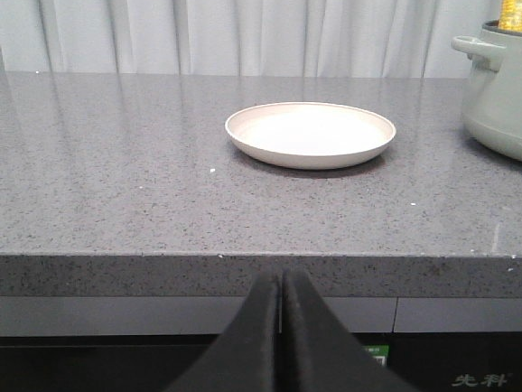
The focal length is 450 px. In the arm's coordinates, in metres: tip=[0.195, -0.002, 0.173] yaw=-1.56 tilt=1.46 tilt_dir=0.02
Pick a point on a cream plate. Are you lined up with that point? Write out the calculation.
Cream plate: at (290, 135)
Where the gripper would land if it went straight down: below the image
Offset right in the image ≈ 0.021 m
Offset up in the image ≈ 0.426 m
Image right, in the arm's axes = (cos(yaw), sin(yaw)) = (cos(-1.56), sin(-1.56)) = (0.011, -1.000)
Image up, in the arm's axes = (-sin(yaw), cos(yaw)) = (1.000, 0.011)
Move = offset right × image right + offset up × image up = 0.021 × (0.011, -1.000) + 0.426 × (1.000, 0.011) = (0.426, -0.016) m
New position = tip + move = (0.195, -0.002) + (0.426, -0.016) = (0.621, -0.018) m
Distance to move = √(0.426² + (-0.016)²) = 0.426 m
Lined up (within 0.02 m)? 0.426 ≥ 0.02, so no
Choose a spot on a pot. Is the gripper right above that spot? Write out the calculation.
Pot: at (520, 98)
Where the gripper would land if it went straight down: below the image
Offset right in the image ≈ 0.242 m
Offset up in the image ≈ 0.338 m
Image right, in the arm's axes = (cos(yaw), sin(yaw)) = (cos(-1.56), sin(-1.56)) = (0.011, -1.000)
Image up, in the arm's axes = (-sin(yaw), cos(yaw)) = (1.000, 0.011)
Move = offset right × image right + offset up × image up = 0.242 × (0.011, -1.000) + 0.338 × (1.000, 0.011) = (0.341, -0.238) m
New position = tip + move = (0.195, -0.002) + (0.341, -0.238) = (0.536, -0.240) m
Distance to move = √(0.341² + (-0.238)²) = 0.416 m
Lined up (within 0.02 m)? 0.416 ≥ 0.02, so no
